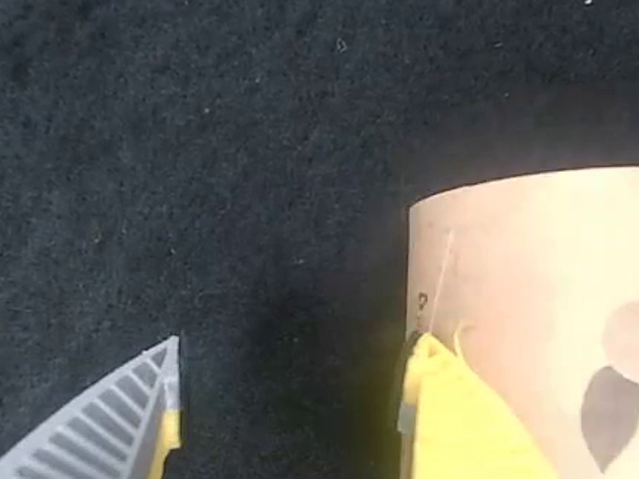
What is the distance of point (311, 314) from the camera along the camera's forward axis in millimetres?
157

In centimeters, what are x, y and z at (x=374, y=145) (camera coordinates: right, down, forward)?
(1.2, -2.1, 15.5)

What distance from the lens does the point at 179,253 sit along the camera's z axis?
14.9cm

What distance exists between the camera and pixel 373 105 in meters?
0.153

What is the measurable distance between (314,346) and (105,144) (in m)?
0.066

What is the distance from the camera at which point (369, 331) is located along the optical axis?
6.34 inches

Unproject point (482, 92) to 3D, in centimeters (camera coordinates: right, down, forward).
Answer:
(3.7, -3.3, 15.8)

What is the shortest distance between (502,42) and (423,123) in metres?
0.025

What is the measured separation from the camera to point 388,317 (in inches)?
6.36

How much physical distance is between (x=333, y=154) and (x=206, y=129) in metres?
0.029

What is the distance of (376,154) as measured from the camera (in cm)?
15.5

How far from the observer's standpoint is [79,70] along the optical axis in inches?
5.49

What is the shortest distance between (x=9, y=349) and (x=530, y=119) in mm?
129

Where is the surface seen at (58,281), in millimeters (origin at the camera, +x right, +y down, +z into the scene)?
(-58, 9, 144)

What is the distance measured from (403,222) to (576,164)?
0.043m

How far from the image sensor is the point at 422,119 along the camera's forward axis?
0.512 feet

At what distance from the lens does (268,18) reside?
14.7 cm

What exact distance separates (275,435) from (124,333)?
1.72 inches
